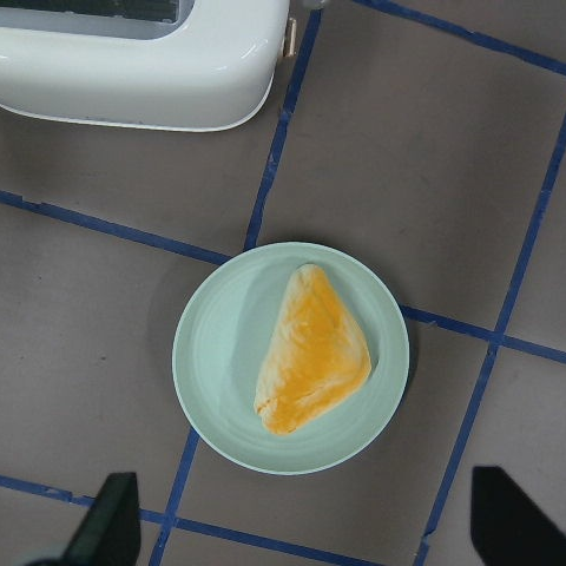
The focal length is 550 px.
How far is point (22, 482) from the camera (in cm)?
47.5
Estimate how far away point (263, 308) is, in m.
0.467
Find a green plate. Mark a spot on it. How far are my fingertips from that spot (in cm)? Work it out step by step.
Where the fingertips would meet: pixel (302, 484), depth ≈ 16.0 cm
Green plate: pixel (225, 327), depth ≈ 46.5 cm
Forward = object depth - fingertip depth = 46.5 - 16.0 = 30.5 cm
Right of the fingertips ≈ -4.5 cm
Down from the fingertips ≈ -1.9 cm
Straight-line distance = √(forward² + right² + down²) = √(30.5² + (-4.5)² + (-1.9)²) = 30.9 cm
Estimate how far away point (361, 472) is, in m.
0.497
